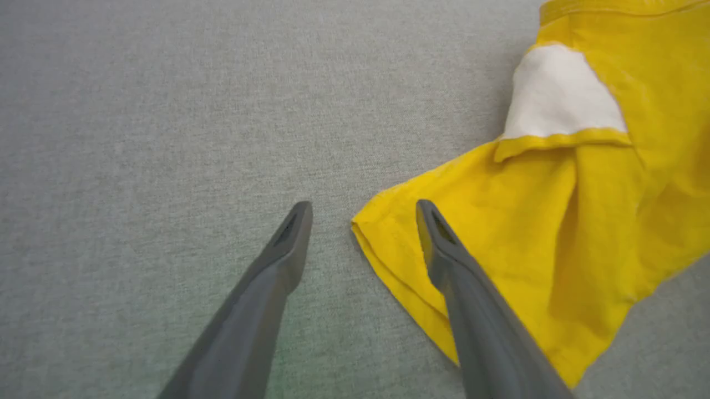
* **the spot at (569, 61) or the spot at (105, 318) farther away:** the spot at (569, 61)
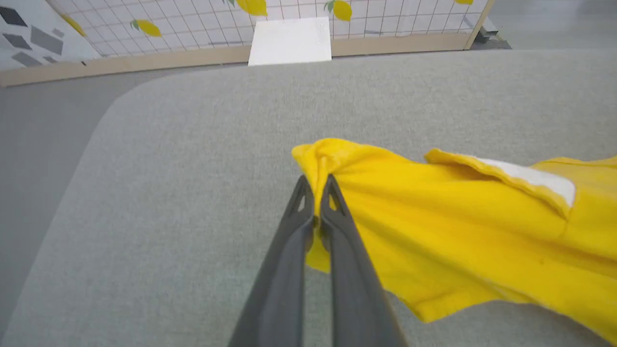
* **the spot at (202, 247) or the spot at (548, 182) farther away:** the spot at (202, 247)
